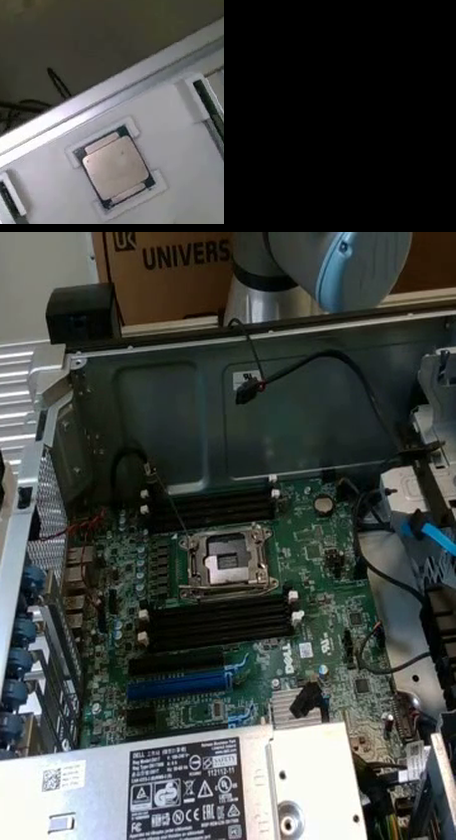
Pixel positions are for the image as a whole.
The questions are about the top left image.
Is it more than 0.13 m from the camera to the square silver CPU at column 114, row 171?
Yep

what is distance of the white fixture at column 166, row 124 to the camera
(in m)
I'd say 0.325 m.

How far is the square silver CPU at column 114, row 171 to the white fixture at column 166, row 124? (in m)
roughly 0.059 m

